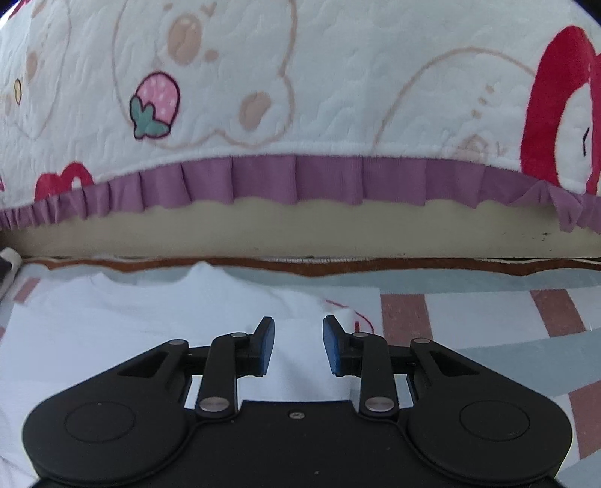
Compute the depth difference, the point at column 61, row 169 minus the point at column 267, row 100. (Unit: mm)
Answer:
67
how far is the point at column 509, row 207 from the point at column 304, row 77 in real life
(Unit: mm)
Answer:
235
Estimate the distance that separates the point at column 61, row 169 and the point at column 408, row 230. (Unit: mm)
Answer:
442
Is the point at column 509, row 207 or is the point at column 304, row 77 the farther one from the camera?
Answer:
point at column 509, row 207
Would you say the point at column 416, row 150 or the point at column 150, row 146 is farther from the camera?
Answer:
point at column 150, row 146
how far is the point at column 416, row 150 from the point at column 267, row 100 in real life
(Unit: mm)
Answer:
131
camera to the point at column 408, row 230 distance pls
(Unit: mm)
Answer:
264
